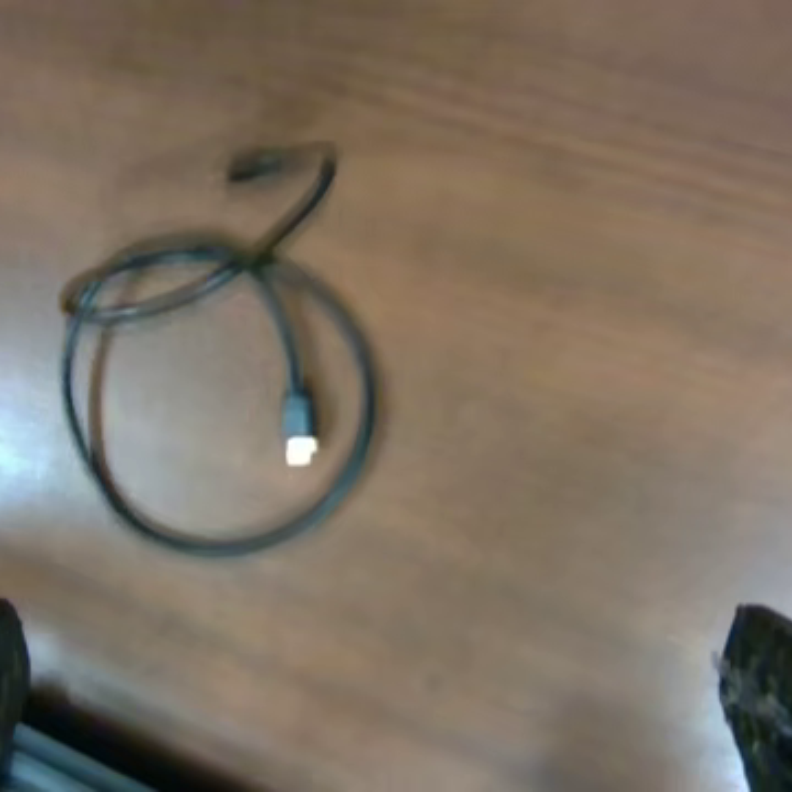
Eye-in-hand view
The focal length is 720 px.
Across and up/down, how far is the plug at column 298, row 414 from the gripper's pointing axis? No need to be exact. 0.04 m left and 0.07 m down
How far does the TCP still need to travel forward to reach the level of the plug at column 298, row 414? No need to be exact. 0.22 m
